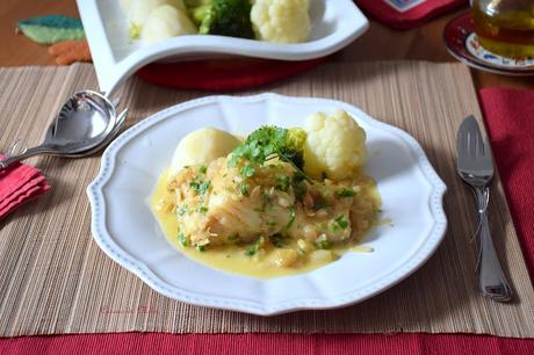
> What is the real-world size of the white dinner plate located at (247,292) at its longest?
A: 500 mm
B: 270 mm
B
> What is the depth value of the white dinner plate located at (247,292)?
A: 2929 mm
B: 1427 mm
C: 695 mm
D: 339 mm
C
